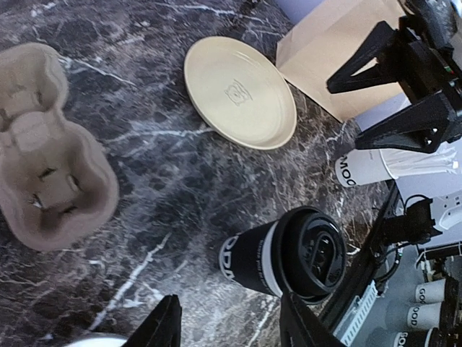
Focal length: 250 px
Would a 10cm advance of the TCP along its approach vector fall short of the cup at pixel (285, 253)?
No

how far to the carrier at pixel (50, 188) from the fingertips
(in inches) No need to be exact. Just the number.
8

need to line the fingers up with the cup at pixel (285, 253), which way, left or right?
right

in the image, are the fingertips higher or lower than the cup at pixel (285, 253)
Lower

